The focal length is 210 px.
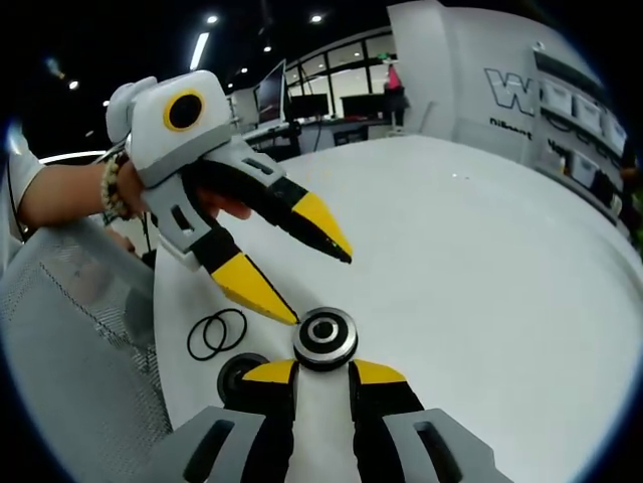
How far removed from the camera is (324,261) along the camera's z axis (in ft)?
0.696

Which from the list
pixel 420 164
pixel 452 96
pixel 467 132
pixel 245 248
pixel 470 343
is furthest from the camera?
pixel 452 96

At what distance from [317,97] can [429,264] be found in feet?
9.005

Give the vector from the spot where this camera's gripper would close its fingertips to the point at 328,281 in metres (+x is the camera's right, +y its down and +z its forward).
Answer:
(0.000, -0.039, 0.065)

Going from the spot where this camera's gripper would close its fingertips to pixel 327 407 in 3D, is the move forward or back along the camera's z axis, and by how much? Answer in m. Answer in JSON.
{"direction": "back", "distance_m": 0.020}

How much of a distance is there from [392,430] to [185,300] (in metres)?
0.222

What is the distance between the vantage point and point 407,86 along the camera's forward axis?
5.240ft

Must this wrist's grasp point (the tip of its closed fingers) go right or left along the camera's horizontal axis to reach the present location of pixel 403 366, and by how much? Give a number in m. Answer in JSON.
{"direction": "right", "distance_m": 0.048}

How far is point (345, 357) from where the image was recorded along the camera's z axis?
0.394 ft

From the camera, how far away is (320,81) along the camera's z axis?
2862 millimetres

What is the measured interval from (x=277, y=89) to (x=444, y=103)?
1.881 m

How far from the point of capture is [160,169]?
3.70 inches

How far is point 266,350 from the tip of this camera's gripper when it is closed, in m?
0.049

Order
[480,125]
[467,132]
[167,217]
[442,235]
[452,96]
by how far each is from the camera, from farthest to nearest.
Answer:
1. [452,96]
2. [467,132]
3. [480,125]
4. [442,235]
5. [167,217]

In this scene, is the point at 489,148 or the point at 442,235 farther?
the point at 489,148

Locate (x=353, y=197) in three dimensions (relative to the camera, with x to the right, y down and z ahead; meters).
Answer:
(0.046, -0.092, 0.323)

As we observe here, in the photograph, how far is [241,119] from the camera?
3.423m

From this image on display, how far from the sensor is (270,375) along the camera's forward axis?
0.277 feet

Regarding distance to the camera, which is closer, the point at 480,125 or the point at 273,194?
the point at 273,194

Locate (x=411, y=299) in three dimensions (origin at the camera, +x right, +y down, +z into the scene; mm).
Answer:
(72, 35, 161)

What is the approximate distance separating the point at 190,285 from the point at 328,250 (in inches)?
6.96

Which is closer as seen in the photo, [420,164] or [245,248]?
[245,248]

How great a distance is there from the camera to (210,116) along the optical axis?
0.100 meters

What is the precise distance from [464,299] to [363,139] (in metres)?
2.212

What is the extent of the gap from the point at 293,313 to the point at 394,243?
15.4 cm

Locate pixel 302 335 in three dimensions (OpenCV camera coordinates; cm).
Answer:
(-1.3, 5.0, 12.9)

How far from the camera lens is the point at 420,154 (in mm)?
547
